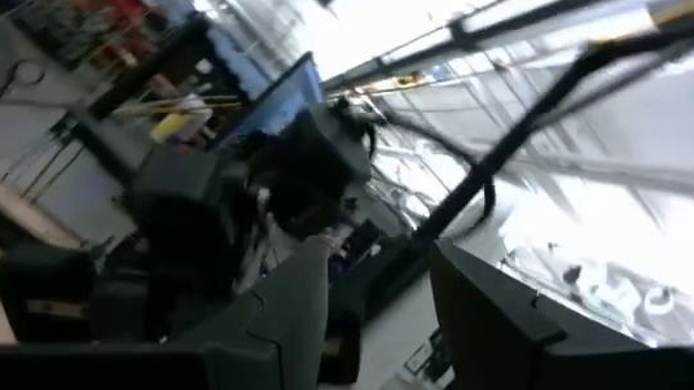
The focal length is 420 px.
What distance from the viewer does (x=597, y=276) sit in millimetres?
4161

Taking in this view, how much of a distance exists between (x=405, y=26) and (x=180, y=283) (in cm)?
362.2

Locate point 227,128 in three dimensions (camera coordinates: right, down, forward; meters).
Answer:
(-0.303, -0.167, 1.051)

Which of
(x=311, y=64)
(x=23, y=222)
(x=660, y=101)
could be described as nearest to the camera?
(x=23, y=222)

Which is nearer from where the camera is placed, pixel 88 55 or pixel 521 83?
pixel 521 83

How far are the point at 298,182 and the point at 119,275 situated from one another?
0.110 meters

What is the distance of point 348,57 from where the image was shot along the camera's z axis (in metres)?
4.293

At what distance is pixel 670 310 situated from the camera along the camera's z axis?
145.81 inches

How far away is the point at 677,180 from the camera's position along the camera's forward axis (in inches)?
116.20

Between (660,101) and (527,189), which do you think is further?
(527,189)

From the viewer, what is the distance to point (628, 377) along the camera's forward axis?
0.043m

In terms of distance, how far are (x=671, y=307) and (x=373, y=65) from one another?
10.979ft

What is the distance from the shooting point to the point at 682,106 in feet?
8.411

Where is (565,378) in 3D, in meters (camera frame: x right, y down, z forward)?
(0.028, 0.023, 0.054)

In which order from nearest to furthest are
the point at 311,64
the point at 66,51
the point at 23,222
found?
the point at 23,222 → the point at 311,64 → the point at 66,51

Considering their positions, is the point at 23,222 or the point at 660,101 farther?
the point at 660,101

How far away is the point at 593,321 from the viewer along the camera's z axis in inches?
2.58

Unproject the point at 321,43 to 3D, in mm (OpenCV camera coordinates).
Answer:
(-277, -1647, 4499)

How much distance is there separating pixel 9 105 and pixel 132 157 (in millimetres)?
3084

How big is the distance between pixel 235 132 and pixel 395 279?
1.778 feet

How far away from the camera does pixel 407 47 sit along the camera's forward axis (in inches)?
104.94

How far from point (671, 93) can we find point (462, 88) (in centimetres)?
174.9

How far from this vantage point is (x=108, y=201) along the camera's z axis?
10.420ft
